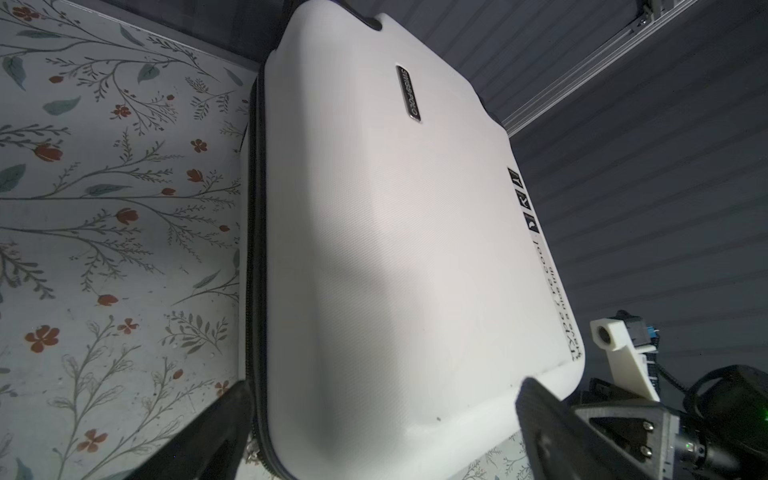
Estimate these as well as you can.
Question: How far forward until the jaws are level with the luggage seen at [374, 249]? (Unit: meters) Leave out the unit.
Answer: 0.063

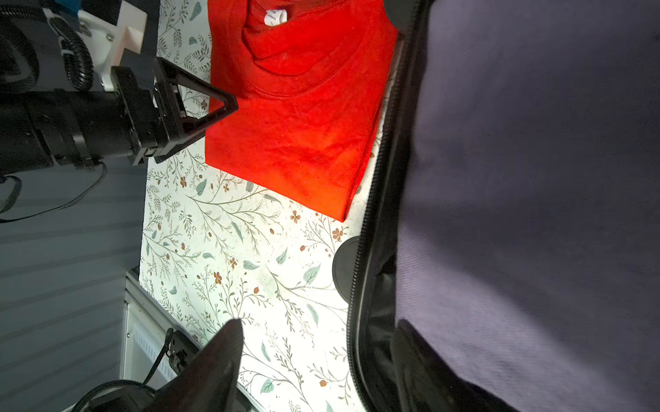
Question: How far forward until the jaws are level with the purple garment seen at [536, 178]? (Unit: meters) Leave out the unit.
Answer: 0.036

